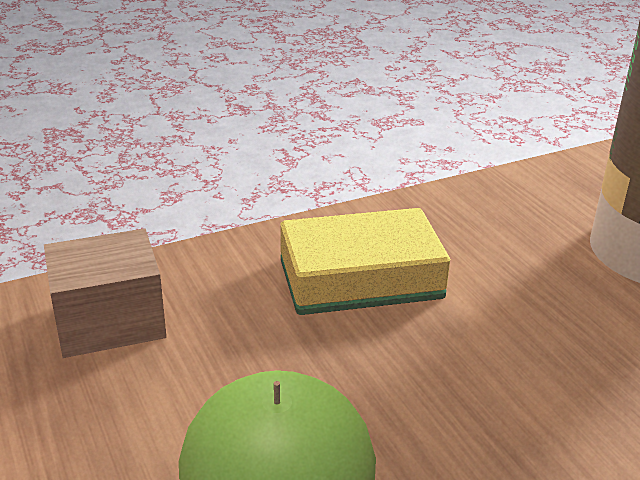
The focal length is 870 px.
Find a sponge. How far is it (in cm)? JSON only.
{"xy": [362, 260], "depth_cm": 50.6}
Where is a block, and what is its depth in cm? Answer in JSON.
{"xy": [105, 292], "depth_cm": 46.2}
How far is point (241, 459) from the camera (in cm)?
32.8
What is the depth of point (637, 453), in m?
0.426
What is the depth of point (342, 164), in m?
2.267
